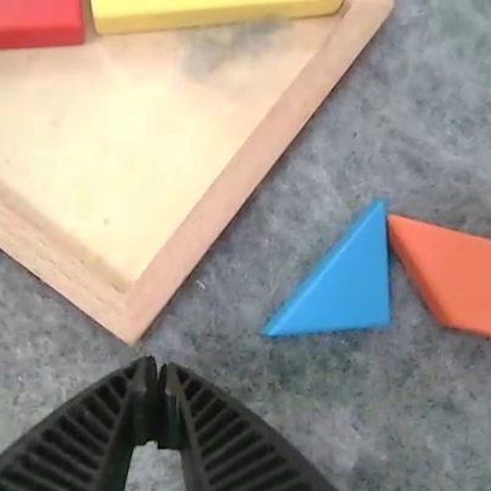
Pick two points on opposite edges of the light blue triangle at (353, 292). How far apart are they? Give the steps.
True span ≈ 2.4 cm
Edge pixels: (320, 263), (389, 322)
Span in the image = √((389 − 320)² + (322 − 263)²) = 91 px
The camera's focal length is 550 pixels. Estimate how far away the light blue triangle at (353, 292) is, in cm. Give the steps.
Depth = focal length × true span / span in the image = 550 × 2.4 / 91 = 14.5 cm
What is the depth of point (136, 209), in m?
0.150
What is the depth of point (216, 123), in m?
0.154
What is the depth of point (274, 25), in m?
0.157
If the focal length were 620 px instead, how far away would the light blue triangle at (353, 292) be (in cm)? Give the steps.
Depth = focal length × true span / span in the image = 620 × 2.4 / 91 = 16.4 cm
